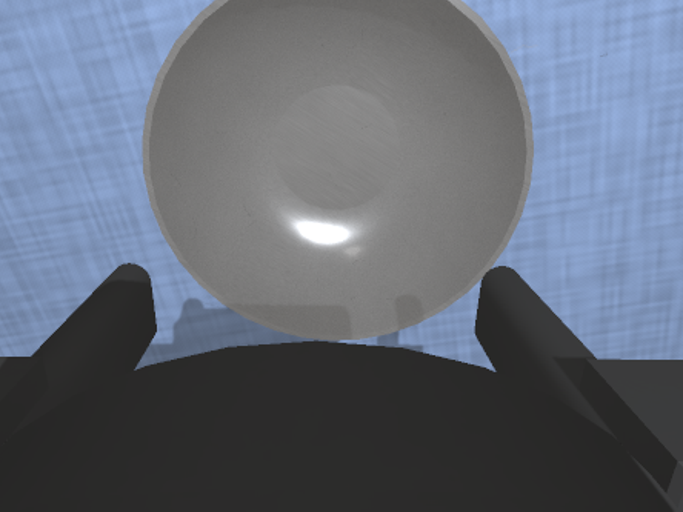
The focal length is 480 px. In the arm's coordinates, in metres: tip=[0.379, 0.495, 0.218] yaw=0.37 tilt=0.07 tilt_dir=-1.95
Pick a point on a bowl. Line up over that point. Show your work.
Bowl: pixel (337, 148)
Going straight down, the gripper lands at: (329, 162)
Offset right in the picture ≈ 0.004 m
Offset up in the picture ≈ 0.008 m
Picture right, in the arm's axes = (cos(yaw), sin(yaw)) = (cos(0.37), sin(0.37)) = (0.932, 0.362)
Picture up, in the arm's axes = (-sin(yaw), cos(yaw)) = (-0.362, 0.932)
Move = offset right * picture right + offset up * picture up = 0.004 * (0.932, 0.362) + 0.008 * (-0.362, 0.932) = (0.001, 0.009) m
Target = tip + move = (0.379, 0.495) + (0.001, 0.009) = (0.380, 0.504) m
Distance to move = sqrt(0.001^2 + 0.009^2) = 0.009 m
Lined up to begin with (within 0.02 m)? 0.009 < 0.02, so yes
